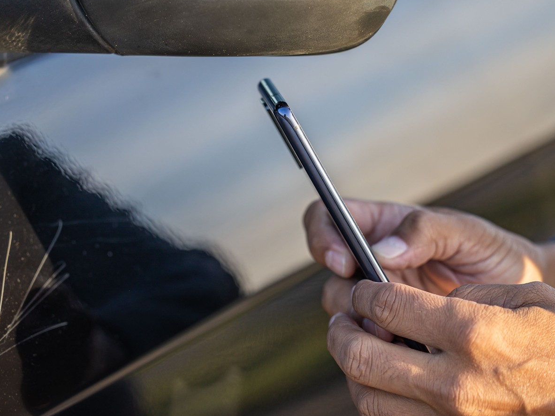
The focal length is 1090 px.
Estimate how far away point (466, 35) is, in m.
0.692
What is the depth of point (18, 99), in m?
0.541
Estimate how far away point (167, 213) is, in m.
0.557
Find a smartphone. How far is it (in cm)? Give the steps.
Location: (323, 184)
Edge pixels: (263, 79), (425, 351)
Size in pixels = √((425 - 263)² + (351 - 79)²) = 317 px
Real size ≈ 15.2 cm
Distance = focal length · real size / size in pixels = 1090 · 15.2 / 317 = 52.3 cm
